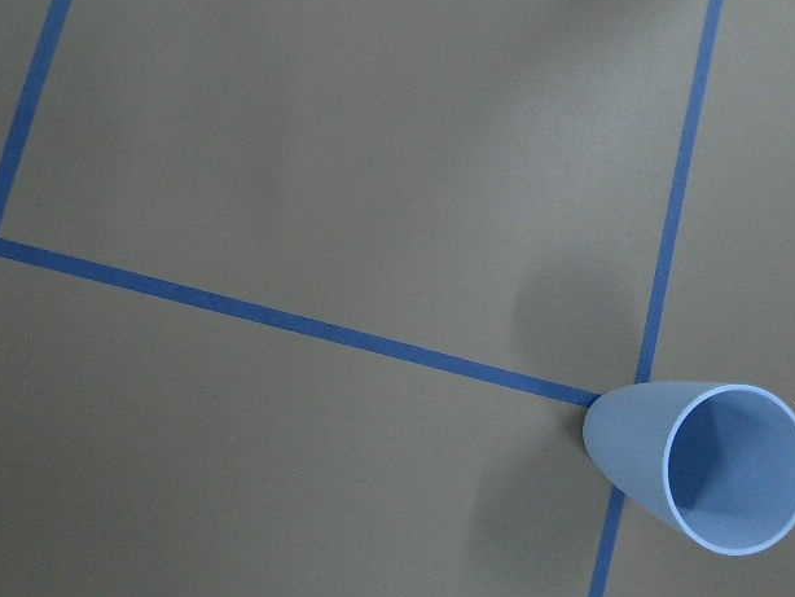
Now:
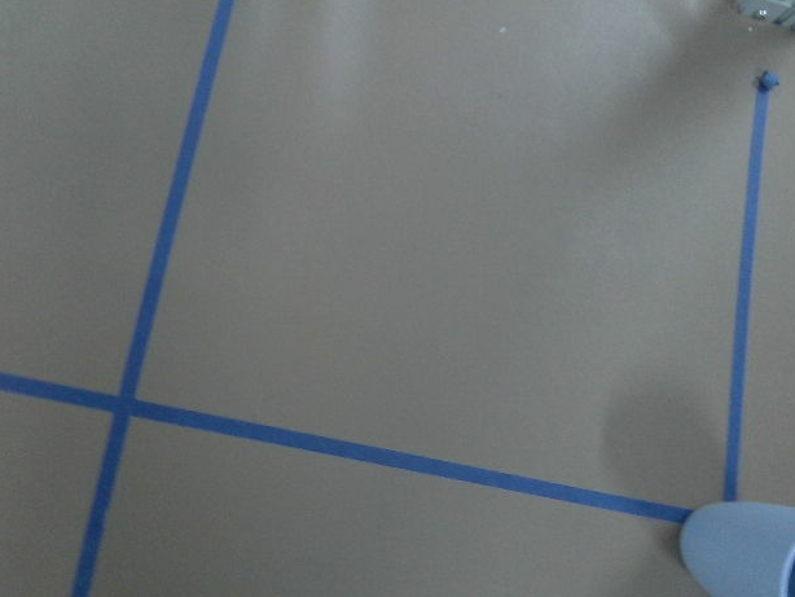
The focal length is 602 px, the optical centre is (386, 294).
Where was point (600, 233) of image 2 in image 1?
[529, 95]
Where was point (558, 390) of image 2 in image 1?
[468, 260]
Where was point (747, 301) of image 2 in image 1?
[683, 181]
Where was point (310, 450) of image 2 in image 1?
[189, 304]
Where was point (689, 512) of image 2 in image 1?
[596, 396]
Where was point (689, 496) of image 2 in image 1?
[598, 380]
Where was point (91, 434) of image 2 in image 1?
out of view
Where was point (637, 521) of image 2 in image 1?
[540, 402]
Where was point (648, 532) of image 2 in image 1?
[549, 414]
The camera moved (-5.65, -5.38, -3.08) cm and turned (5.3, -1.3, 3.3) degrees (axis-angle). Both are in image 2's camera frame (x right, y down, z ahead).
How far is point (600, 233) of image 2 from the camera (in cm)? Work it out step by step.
Match in image 1: (529, 95)
Lens distortion: small
With the camera's turn undone = (529, 95) rotated by (-5.3, 1.3, -3.3) degrees = (530, 146)
Parallax in y = 146 - 233 = -87 px
Pixels from centre = 146 - 294 = -148 px
Depth = (focal length * move down - pixels from centre * move ahead) / parallax = (602 * (-5.38) - (-148) * (-3.08)) / (-87) = (-3238.76 - 455.84) / (-87) = -3694.6 / (-87) = 42.5 cm
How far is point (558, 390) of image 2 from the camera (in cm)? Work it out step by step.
Match in image 1: (468, 260)
Lens distortion: small
With the camera's turn undone = (468, 260) rotated by (-5.3, 1.3, -3.3) degrees = (481, 311)
Parallax in y = 311 - 390 = -79 px
Pixels from centre = 311 - 294 = 17 px
Depth = (focal length * move down - pixels from centre * move ahead) / parallax = (602 * (-5.38) - 17 * (-3.08)) / (-79) = (-3238.76 - (-52.36)) / (-79) = -3186.4 / (-79) = 40.3 cm
